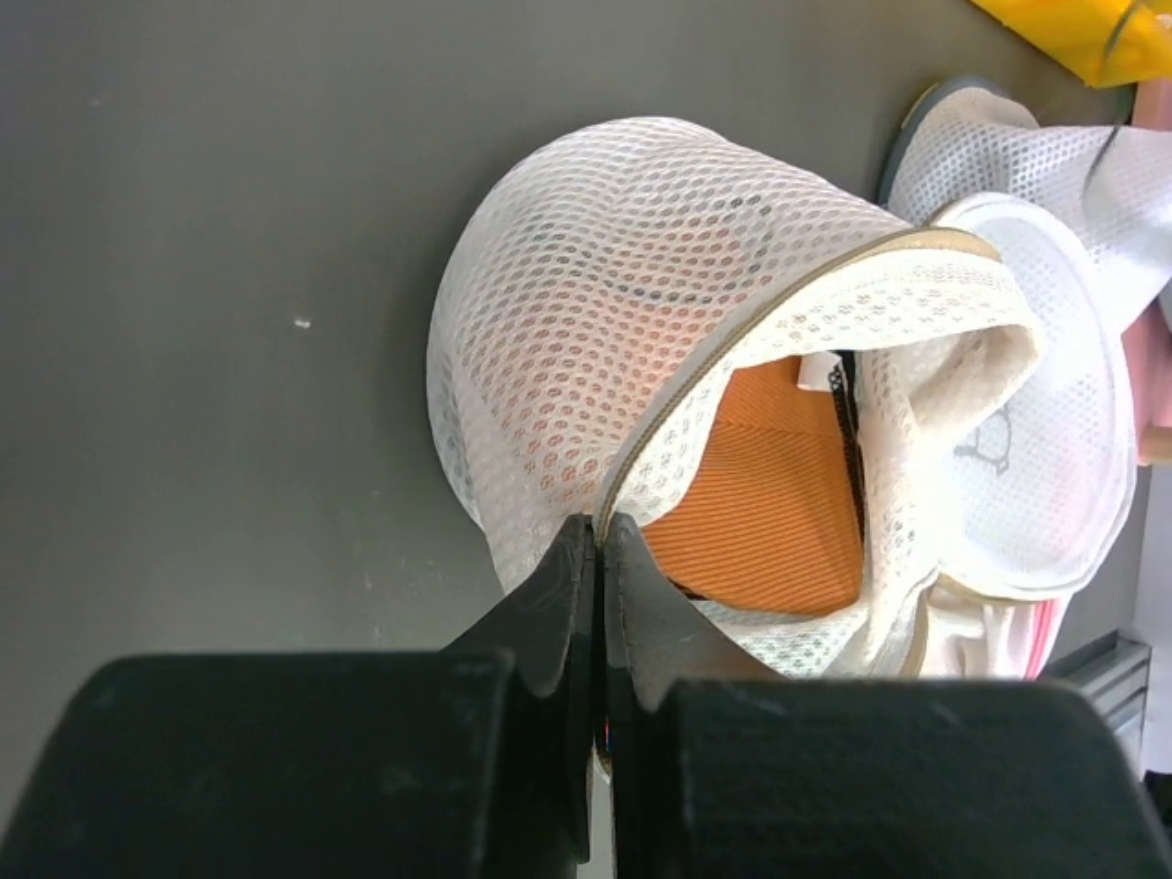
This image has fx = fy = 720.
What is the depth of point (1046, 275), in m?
0.29
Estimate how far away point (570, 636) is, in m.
0.08
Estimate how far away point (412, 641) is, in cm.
22.3
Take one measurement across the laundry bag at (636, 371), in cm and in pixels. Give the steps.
Actual span ≈ 17.7 cm
Opposite edges: (440, 293), (959, 499)
Apparent span = √((959 − 440)² + (499 − 293)²) = 558 px
